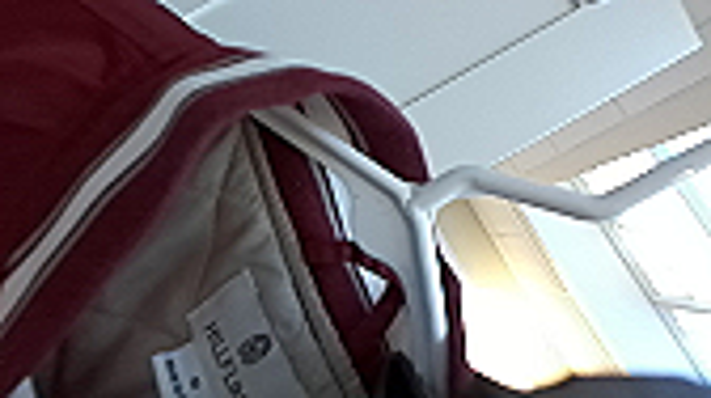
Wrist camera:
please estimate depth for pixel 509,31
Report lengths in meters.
Looks like 0.408 meters.
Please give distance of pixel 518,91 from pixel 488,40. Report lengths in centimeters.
That's roughly 6.4 centimeters.
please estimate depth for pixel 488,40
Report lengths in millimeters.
Approximately 411 millimeters.
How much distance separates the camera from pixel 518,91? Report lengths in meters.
0.413 meters from the camera.
